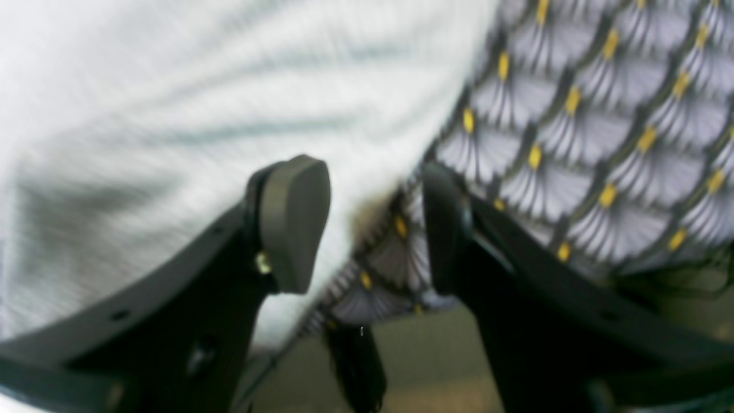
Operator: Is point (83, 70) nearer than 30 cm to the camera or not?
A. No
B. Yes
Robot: B. Yes
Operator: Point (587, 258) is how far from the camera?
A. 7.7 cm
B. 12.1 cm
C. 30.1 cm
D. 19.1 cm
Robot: B. 12.1 cm
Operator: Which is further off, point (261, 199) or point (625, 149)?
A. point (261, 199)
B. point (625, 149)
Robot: B. point (625, 149)
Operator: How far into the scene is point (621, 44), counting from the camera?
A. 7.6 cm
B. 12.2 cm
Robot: B. 12.2 cm
